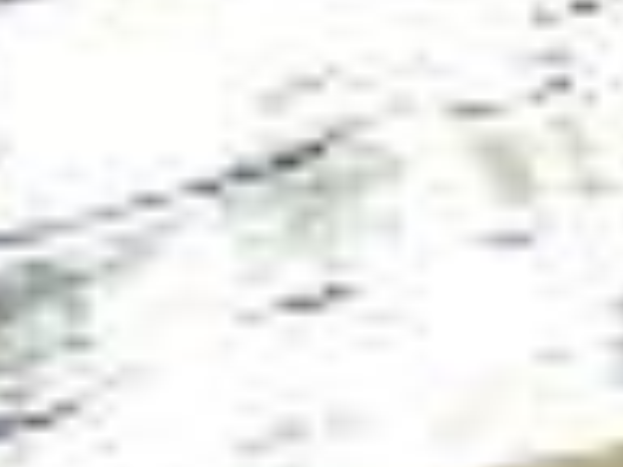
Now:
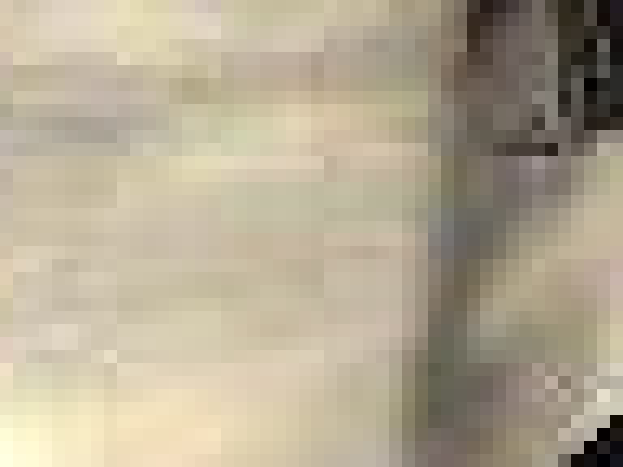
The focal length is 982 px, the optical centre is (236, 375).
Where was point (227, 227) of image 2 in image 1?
out of view
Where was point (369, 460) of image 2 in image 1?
out of view
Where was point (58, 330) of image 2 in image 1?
out of view
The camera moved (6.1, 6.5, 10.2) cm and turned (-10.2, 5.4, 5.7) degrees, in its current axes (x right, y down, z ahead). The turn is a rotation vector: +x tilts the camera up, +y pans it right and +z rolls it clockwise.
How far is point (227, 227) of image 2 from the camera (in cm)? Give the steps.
Match in image 1: out of view, so can't triangulate
Depth by eye ≈ 26.9 cm
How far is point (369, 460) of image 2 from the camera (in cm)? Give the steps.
Match in image 1: out of view, so can't triangulate
Depth by eye ≈ 38.1 cm
